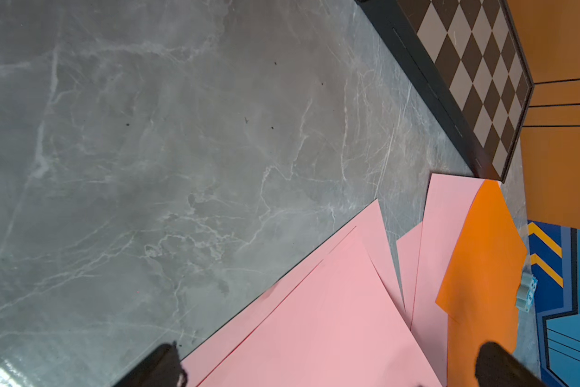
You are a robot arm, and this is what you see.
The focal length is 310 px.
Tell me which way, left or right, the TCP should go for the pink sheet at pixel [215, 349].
Left.
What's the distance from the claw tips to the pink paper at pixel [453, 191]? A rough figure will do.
Close to 14 in.
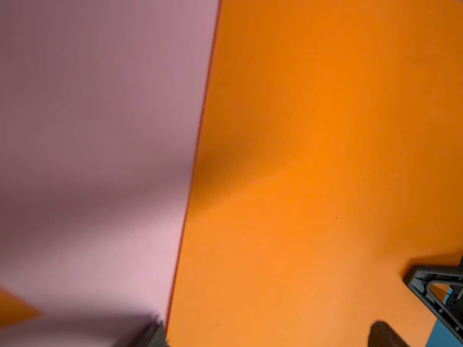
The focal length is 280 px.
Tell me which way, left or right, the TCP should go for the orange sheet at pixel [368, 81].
Right.
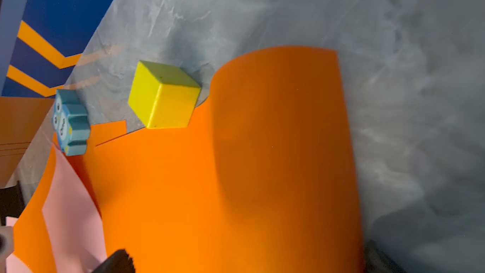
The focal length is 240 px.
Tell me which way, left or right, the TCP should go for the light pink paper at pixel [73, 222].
Left.
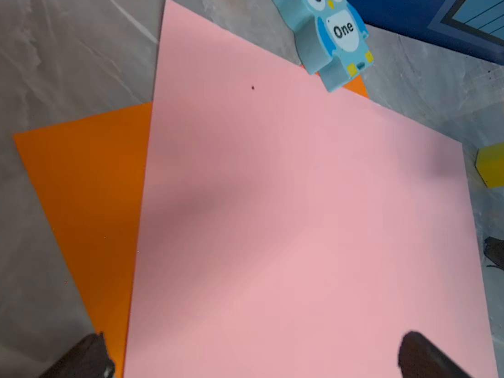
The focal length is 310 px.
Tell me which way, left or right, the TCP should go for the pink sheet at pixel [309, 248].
Right.
